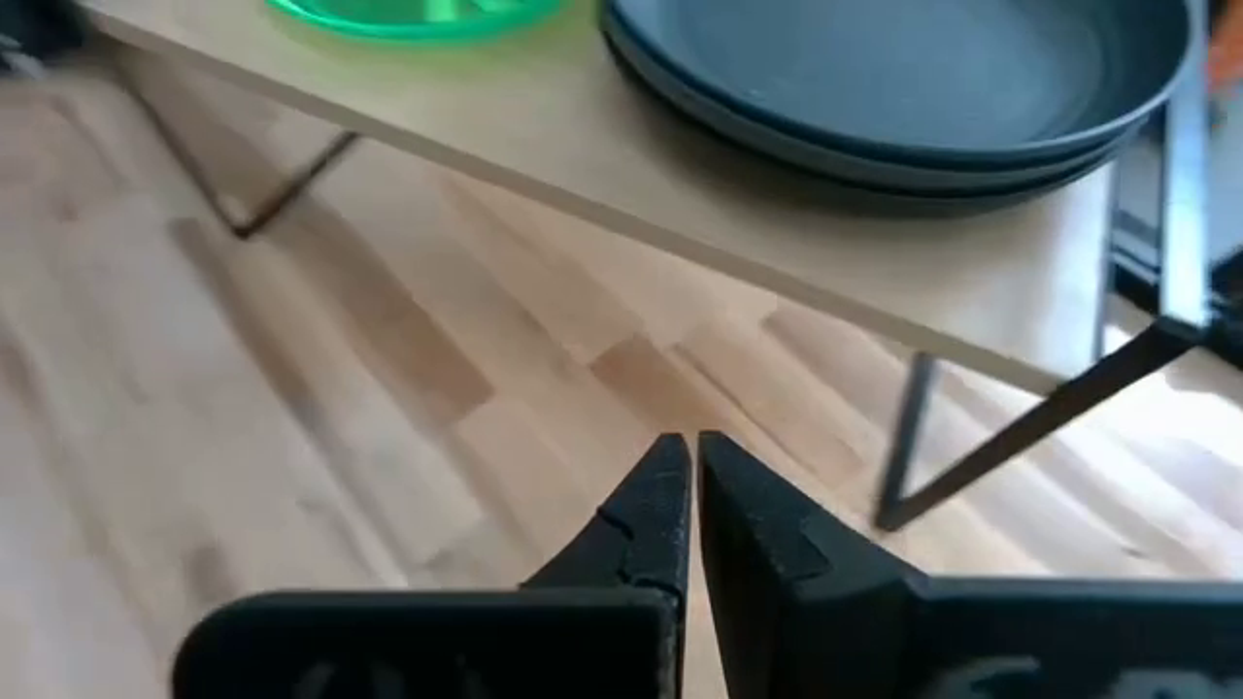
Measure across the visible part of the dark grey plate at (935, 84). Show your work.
Physical size ~ 13.3 cm
Edge pixels: (684, 83), (1172, 83)
Size in the image = 1172 - 684 = 488 px
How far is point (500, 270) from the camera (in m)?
0.376
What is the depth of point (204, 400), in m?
0.324
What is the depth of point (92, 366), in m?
0.333
